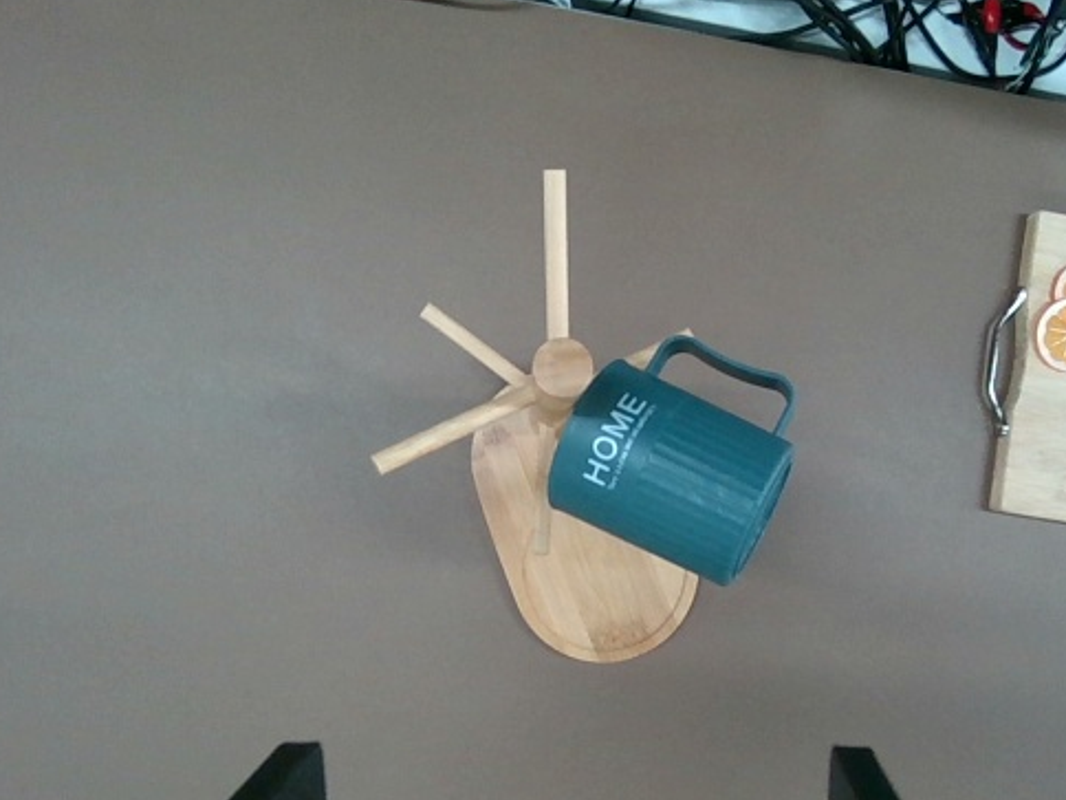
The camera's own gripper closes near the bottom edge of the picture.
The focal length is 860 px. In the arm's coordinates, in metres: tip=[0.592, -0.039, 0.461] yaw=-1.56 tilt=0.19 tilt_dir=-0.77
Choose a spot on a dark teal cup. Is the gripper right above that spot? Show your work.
Dark teal cup: at (664, 470)
Where the gripper would land: (534, 590)
Offset right in the image ≈ 0.055 m
Offset up in the image ≈ 0.072 m
Image right, in the arm's axes = (cos(yaw), sin(yaw)) = (cos(-1.56), sin(-1.56)) = (0.011, -1.000)
Image up, in the arm's axes = (-sin(yaw), cos(yaw)) = (1.000, 0.011)
Move = offset right × image right + offset up × image up = 0.055 × (0.011, -1.000) + 0.072 × (1.000, 0.011) = (0.073, -0.054) m
Target = tip + move = (0.592, -0.039) + (0.073, -0.054) = (0.665, -0.093) m
Length of the move = √(0.073² + (-0.054)²) = 0.091 m
Lined up (within 0.02 m)? 0.091 ≥ 0.02, so no
